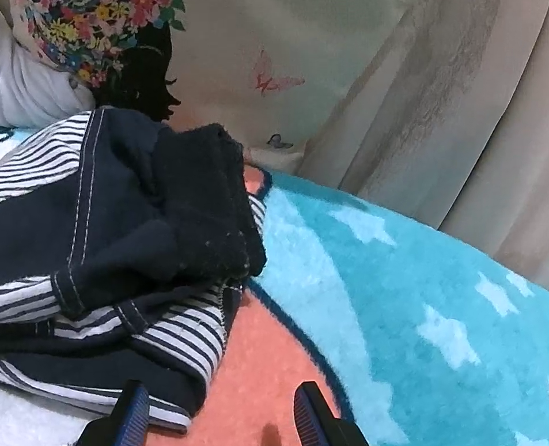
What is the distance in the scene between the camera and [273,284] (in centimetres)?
20.9

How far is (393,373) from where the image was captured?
0.602 feet

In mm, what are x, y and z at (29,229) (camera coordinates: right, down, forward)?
(-104, -2, 127)

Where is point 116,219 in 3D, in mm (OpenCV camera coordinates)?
(-70, -3, 146)

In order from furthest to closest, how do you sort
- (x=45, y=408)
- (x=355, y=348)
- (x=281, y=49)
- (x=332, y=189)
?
(x=332, y=189), (x=281, y=49), (x=355, y=348), (x=45, y=408)

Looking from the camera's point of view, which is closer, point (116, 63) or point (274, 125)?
point (116, 63)

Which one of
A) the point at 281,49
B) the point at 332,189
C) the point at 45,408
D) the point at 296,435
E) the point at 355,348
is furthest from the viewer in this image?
the point at 332,189

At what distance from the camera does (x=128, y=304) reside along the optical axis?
0.405 ft

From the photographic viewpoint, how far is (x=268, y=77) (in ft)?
0.808

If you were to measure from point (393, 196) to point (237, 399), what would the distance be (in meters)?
0.277

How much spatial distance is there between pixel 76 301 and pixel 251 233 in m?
0.088

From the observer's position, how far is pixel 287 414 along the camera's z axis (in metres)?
0.144

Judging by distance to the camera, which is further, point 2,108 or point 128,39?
point 2,108

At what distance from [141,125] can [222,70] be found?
0.091m

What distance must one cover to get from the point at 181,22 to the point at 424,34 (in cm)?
19.8

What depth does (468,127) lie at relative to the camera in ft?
0.950

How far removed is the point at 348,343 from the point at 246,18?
0.696ft

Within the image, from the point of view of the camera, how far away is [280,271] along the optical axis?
22.0 centimetres

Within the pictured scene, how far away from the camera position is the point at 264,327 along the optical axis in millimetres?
182

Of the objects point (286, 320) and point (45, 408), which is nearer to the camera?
point (45, 408)

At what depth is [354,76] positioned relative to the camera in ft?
0.852

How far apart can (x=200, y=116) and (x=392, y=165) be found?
19.1cm

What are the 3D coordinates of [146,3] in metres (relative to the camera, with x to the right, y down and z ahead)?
(-0.076, -0.153, 0.195)
